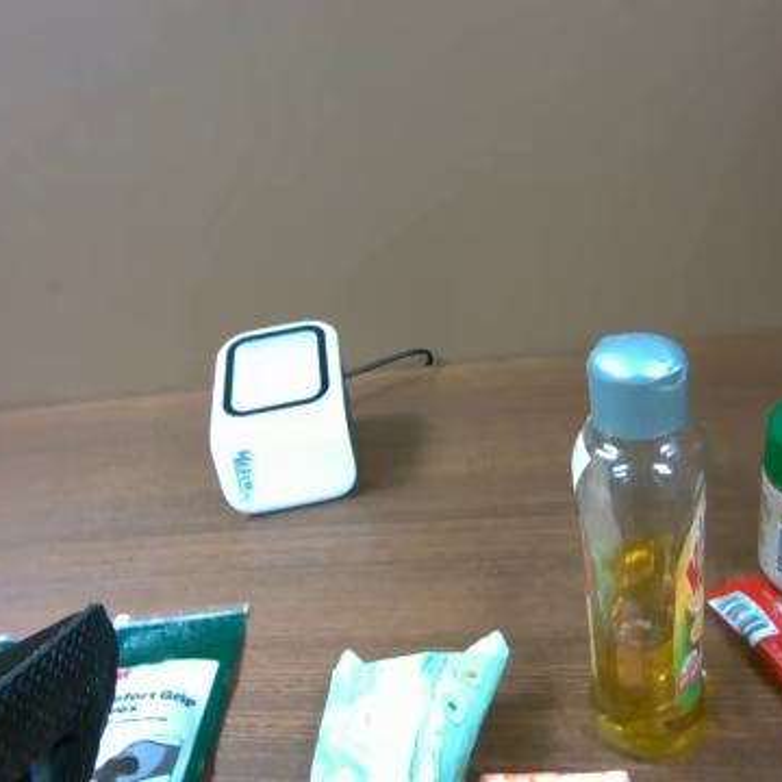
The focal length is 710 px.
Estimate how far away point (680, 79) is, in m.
0.515
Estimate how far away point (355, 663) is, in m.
0.298
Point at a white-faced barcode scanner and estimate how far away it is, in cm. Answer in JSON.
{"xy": [281, 426], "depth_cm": 44.7}
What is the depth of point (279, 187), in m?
0.582
